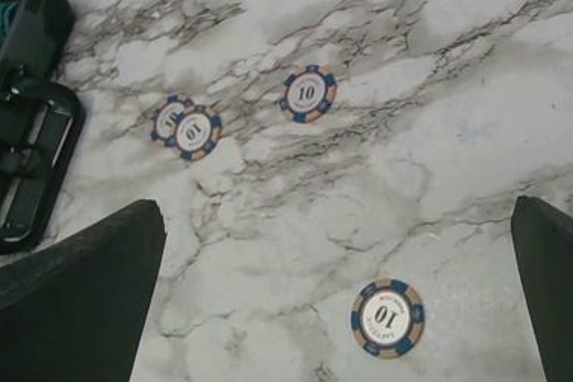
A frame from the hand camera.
1. tool tip to the case handle at pixel (17, 163), distance please
39.9 centimeters
